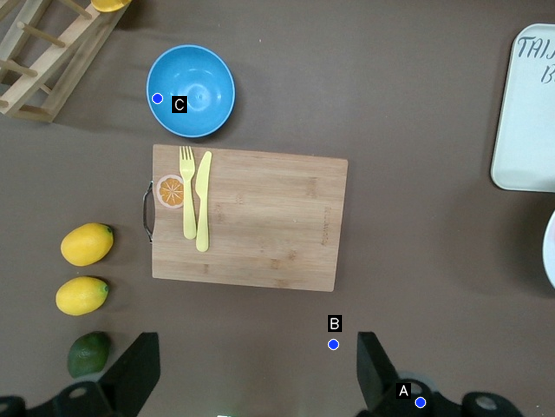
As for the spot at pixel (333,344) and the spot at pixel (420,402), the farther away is the spot at pixel (333,344).
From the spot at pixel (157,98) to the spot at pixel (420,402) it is 538 mm.
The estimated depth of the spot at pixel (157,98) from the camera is 523 mm.
